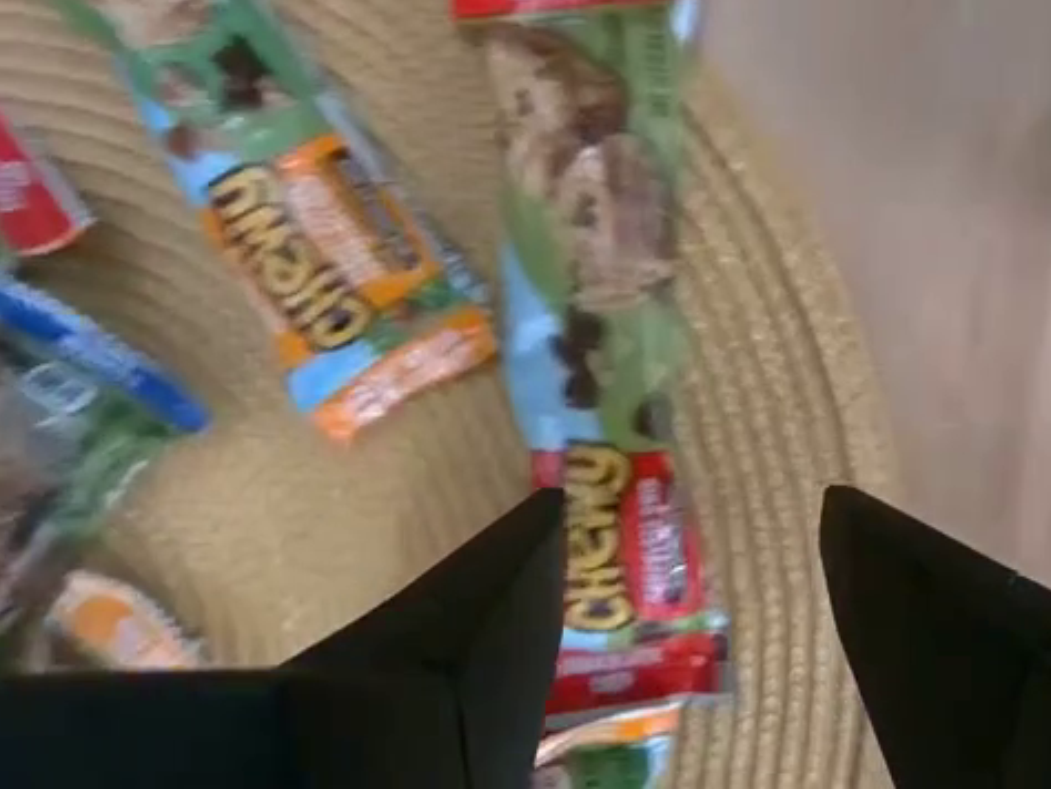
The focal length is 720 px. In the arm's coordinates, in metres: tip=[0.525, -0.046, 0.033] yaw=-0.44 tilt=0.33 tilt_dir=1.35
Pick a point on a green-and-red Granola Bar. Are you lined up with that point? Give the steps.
Green-and-red Granola Bar: pixel (613, 391)
Where the gripper would land: (686, 485)
Gap right in the image ≈ -0.014 m
Gap up in the image ≈ 0.018 m
Image right, in the arm's axes = (cos(yaw), sin(yaw)) = (cos(-0.44), sin(-0.44)) = (0.905, -0.426)
Image up, in the arm's axes = (-sin(yaw), cos(yaw)) = (0.426, 0.905)
Move = gap right × image right + gap up × image up = -0.014 × (0.905, -0.426) + 0.018 × (0.426, 0.905) = (-0.005, 0.022) m
New position = tip + move = (0.525, -0.046) + (-0.005, 0.022) = (0.520, -0.024) m
Length of the move = √((-0.005)² + 0.022²) = 0.023 m
Lined up (within 0.02 m)? 0.023 ≥ 0.02, so no
